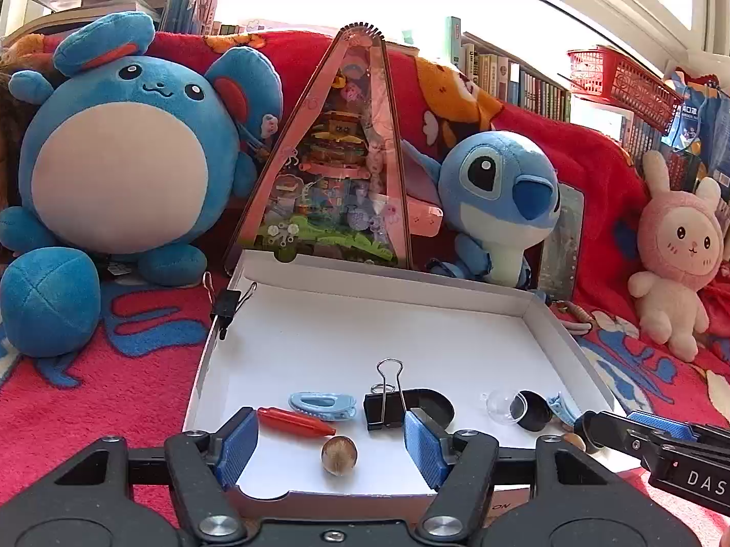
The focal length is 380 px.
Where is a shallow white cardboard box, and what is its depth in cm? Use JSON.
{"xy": [317, 324], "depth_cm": 30.7}
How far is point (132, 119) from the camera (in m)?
0.226
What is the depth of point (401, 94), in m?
0.373
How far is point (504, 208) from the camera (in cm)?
32.7
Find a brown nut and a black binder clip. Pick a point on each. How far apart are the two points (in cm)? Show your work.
Brown nut: at (340, 453), depth ≈ 18.8 cm
Black binder clip: at (229, 301), depth ≈ 25.1 cm
Difference in the image plane ≈ 11.0 cm
Depth difference = 25.1 - 18.8 = 6.3 cm
Distance = √(difference in the image plane² + depth difference²) = √(11.0² + 6.3²) = 12.7 cm
